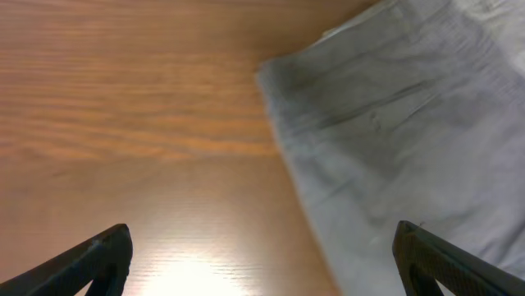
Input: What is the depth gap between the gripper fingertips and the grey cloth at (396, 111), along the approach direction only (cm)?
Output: Looks like 21.8 centimetres.
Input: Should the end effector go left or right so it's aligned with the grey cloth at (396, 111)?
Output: My answer: right.
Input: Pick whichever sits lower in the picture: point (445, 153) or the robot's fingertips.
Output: The robot's fingertips are lower in the picture.
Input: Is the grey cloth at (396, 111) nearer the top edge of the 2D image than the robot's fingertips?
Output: Yes.
